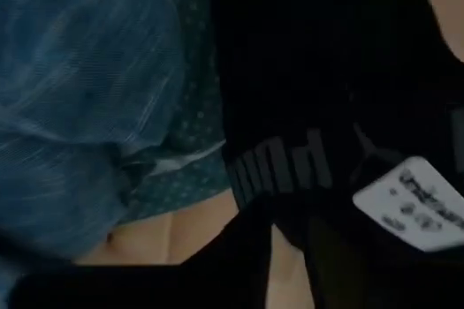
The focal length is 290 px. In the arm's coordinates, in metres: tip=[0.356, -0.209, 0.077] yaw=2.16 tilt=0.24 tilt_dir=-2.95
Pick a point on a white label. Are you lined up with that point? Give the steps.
White label: pixel (413, 202)
Where the gripper would land: (270, 169)
Offset right in the image: about 0.047 m
Offset up in the image: about 0.000 m
Image right, in the arm's axes = (cos(yaw), sin(yaw)) = (cos(2.16), sin(2.16)) = (-0.556, 0.831)
Image up, in the arm's axes = (-sin(yaw), cos(yaw)) = (-0.831, -0.556)
Move = offset right * image right + offset up * image up = 0.047 * (-0.556, 0.831) + 0.000 * (-0.831, -0.556) = (-0.026, 0.039) m
New position = tip + move = (0.356, -0.209) + (-0.026, 0.039) = (0.330, -0.170) m
Length of the move = sqrt((-0.026)^2 + 0.039^2) = 0.047 m
Lined up (within 0.02 m)? 0.047 >= 0.02, so no
